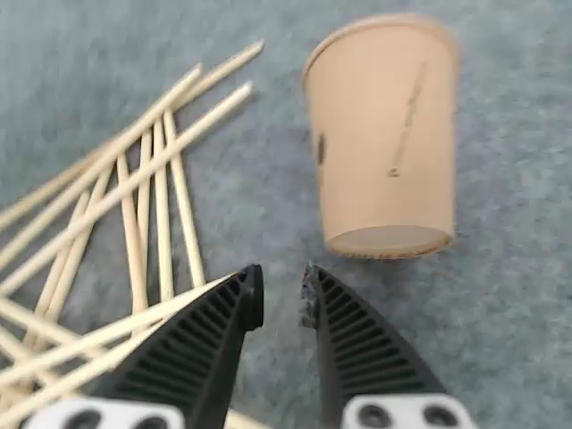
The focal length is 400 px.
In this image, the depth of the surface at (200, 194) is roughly 219 mm.
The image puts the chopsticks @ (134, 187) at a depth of 222 mm.
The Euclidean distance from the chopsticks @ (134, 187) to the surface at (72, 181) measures 40 mm.
